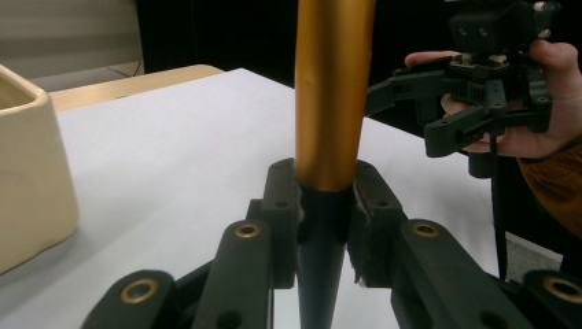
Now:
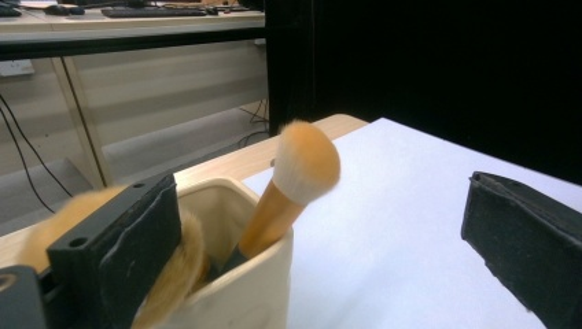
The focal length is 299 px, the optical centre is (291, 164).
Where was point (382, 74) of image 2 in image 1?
[259, 38]
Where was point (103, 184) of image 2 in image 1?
out of view
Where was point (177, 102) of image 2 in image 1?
[20, 51]
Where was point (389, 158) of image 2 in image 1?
[235, 98]
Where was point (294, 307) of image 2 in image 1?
[98, 209]
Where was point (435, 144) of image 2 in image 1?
[282, 91]
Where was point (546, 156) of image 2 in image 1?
[384, 114]
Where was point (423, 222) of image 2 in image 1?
[249, 145]
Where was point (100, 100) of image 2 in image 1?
out of view
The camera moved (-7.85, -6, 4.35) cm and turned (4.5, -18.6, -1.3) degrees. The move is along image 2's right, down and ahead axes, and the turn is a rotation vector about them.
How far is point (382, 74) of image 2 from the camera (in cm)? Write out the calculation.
Match in image 1: (259, 38)
Lens distortion: small
With the camera's turn undone = (259, 38) rotated by (-4.5, 18.6, 1.3) degrees = (359, 63)
Shift in x = 359 - 382 = -23 px
Pixels from centre = 359 - 291 = 68 px
Depth = (focal length · move right - pixels from centre · move ahead) / shift = (299 · (-7.85) - 68 · 4.35) / (-23) = (-2347.15 - 295.8) / (-23) = -2642.95 / (-23) = 114.9 cm
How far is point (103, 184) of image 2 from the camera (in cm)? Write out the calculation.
Match in image 1: out of view, so can't triangulate
Depth by eye ≈ 132.7 cm
